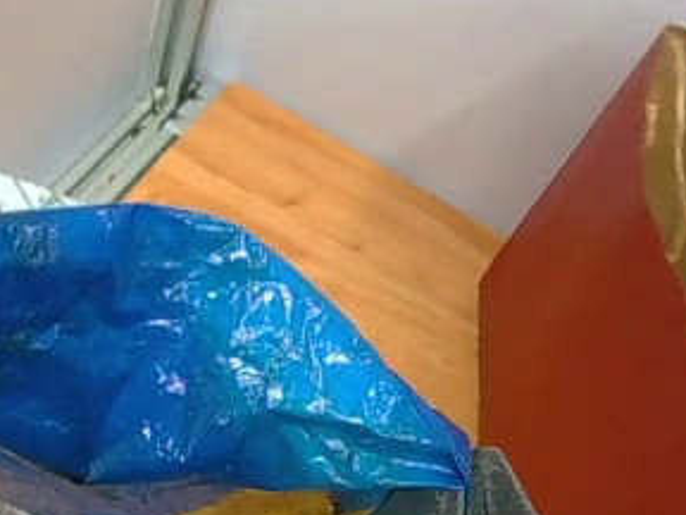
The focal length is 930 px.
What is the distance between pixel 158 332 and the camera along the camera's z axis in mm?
116

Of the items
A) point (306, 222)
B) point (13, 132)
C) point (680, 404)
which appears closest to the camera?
point (680, 404)

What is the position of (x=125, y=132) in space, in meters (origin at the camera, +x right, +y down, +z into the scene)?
(-0.163, -0.093, 0.749)

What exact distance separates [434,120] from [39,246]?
2.089 feet

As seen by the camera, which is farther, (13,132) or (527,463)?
(13,132)

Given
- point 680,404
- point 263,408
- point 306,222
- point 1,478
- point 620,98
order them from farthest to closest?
1. point 306,222
2. point 620,98
3. point 680,404
4. point 1,478
5. point 263,408

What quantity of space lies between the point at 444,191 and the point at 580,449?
33.8 centimetres

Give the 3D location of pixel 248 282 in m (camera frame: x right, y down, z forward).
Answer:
(-0.011, 0.003, 0.118)

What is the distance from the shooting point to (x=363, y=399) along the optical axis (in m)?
0.114

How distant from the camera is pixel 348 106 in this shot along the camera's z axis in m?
0.765

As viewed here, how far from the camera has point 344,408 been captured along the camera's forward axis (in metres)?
0.113

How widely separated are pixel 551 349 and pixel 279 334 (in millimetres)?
450

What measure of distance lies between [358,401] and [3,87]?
0.526 m

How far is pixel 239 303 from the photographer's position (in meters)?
0.117

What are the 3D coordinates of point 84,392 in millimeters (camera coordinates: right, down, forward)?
(-31, 17, 118)

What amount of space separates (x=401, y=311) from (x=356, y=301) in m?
0.035

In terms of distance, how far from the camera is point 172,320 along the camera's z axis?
11.6 centimetres

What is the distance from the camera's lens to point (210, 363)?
0.114m

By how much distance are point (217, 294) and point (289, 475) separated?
0.94 inches

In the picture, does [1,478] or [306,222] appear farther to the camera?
[306,222]

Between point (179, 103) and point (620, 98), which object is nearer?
point (620, 98)

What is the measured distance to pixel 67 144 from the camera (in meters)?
0.707

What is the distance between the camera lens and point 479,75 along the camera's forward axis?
0.694m
